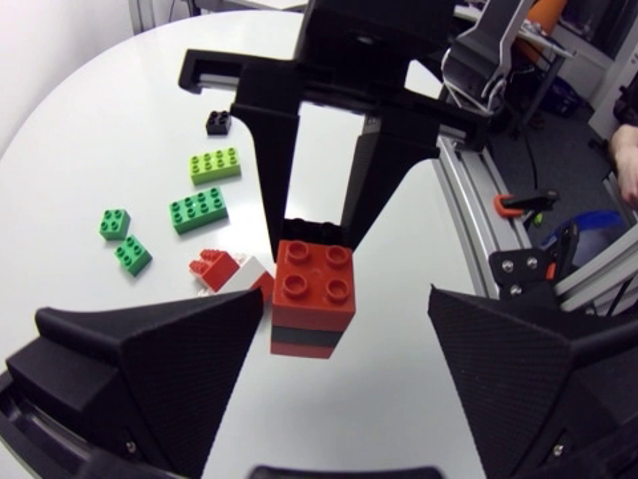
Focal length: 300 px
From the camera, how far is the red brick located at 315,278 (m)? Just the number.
0.116
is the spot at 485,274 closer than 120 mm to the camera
no
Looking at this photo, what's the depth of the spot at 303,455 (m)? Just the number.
0.219
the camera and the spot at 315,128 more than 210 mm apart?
yes
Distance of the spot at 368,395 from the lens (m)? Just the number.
0.251
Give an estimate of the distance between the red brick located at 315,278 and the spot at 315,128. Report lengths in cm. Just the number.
34.8
